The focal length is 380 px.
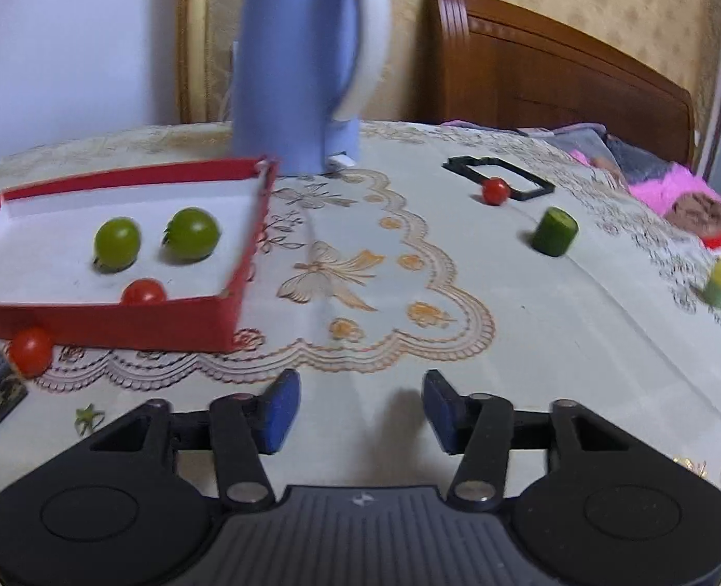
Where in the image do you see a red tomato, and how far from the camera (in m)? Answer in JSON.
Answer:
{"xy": [30, 351], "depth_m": 0.140}

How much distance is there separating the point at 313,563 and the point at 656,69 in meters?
2.193

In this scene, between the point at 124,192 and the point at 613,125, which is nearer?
the point at 124,192

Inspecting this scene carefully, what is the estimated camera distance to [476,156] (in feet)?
1.567

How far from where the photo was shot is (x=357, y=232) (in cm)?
28.4

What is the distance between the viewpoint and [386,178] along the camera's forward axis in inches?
15.05

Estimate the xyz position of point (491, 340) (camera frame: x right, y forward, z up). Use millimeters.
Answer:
(71, 200, -26)

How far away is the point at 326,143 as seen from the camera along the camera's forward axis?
0.363 meters

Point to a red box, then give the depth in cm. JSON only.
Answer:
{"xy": [107, 326], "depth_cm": 15.9}

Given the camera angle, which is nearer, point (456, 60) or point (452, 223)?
point (452, 223)

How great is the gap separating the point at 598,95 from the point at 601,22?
35.3 cm

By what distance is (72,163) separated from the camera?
41.4cm

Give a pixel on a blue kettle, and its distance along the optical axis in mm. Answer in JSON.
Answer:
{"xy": [299, 65], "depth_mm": 313}

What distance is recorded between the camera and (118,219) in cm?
21.7

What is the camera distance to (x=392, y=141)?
503 millimetres

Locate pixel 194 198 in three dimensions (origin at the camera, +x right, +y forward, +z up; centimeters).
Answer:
(-14.3, 30.6, 8.1)

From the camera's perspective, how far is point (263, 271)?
237 millimetres

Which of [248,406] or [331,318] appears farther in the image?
[331,318]

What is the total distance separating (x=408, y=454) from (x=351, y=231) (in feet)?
0.593

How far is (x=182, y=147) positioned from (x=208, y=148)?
0.044m
